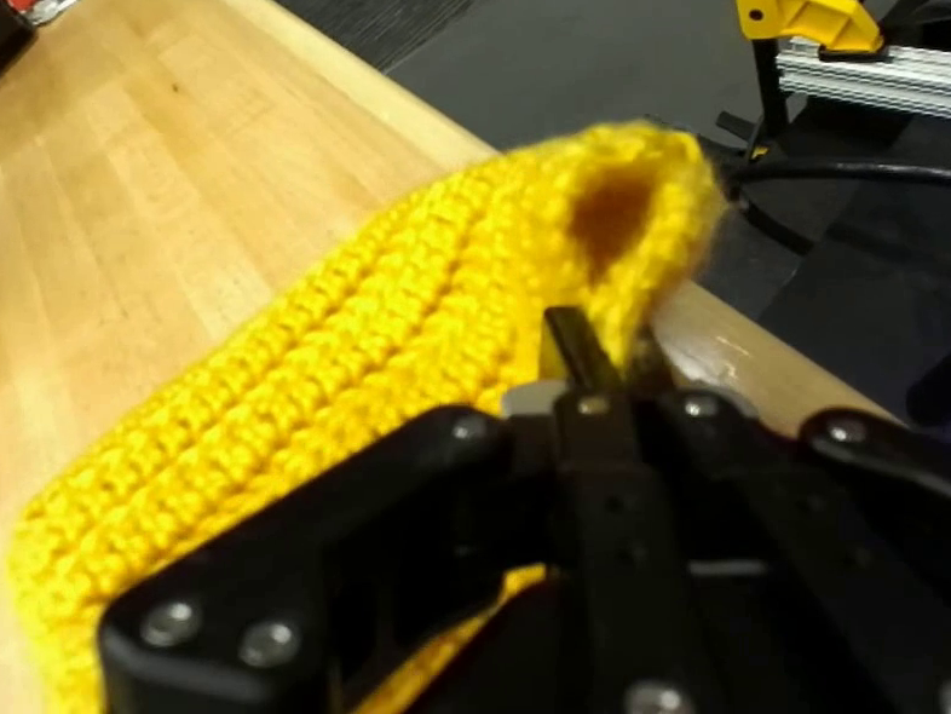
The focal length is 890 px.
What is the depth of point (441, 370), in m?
0.20
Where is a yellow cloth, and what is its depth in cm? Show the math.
Location: (570, 225)
Edge pixels: (18, 610), (700, 155)
Size in the image = sqrt((700 - 18)**2 + (610 - 155)**2) = 820 px
Real size ~ 17.1 cm
Depth = focal length * real size / size in the image = 890 * 17.1 / 820 = 18.6 cm
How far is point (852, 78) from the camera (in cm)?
51.6
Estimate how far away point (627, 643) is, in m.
0.07
